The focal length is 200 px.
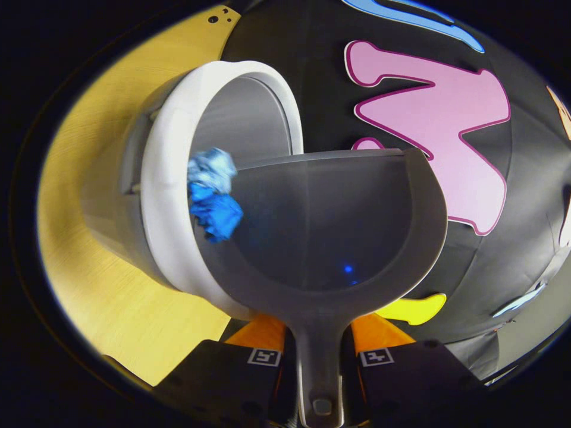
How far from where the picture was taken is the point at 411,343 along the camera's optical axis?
2.13 inches

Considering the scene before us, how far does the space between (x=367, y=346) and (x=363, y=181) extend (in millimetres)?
135

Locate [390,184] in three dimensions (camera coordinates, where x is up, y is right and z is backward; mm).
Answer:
(29, 87, -140)

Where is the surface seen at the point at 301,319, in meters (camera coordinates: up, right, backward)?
(-0.074, 0.007, -0.101)

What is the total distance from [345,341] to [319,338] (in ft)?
0.050

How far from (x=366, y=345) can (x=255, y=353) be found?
0.053 m

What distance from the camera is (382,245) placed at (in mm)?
132

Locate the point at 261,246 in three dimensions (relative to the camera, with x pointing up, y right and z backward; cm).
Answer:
(-3.1, -2.0, -15.5)

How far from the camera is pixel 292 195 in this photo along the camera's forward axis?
0.157m

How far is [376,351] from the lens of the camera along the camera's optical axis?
0.057m

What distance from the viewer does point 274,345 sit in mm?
75

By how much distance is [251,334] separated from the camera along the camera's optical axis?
3.38 inches

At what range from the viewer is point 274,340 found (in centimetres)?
8.0

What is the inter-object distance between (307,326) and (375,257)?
3.10 inches

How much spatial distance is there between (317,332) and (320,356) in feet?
0.061

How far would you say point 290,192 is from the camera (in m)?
0.158

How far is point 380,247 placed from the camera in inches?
5.21
